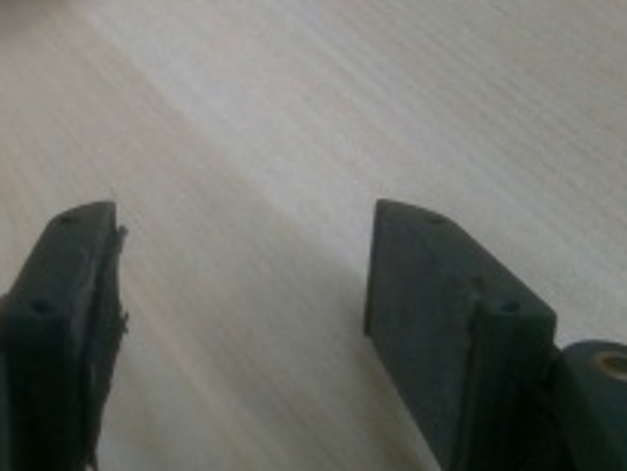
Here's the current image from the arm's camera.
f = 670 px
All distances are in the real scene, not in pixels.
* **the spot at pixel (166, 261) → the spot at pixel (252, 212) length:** 0.02 m
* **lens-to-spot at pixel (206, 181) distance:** 0.13 m
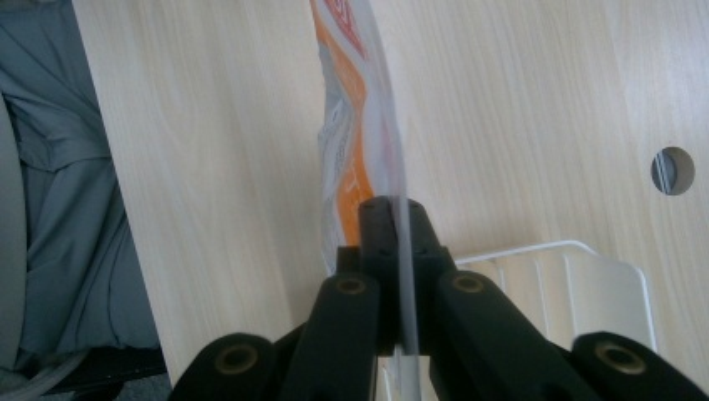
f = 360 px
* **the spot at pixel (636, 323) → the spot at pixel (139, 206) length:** 0.41 m
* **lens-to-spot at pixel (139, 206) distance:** 0.31 m
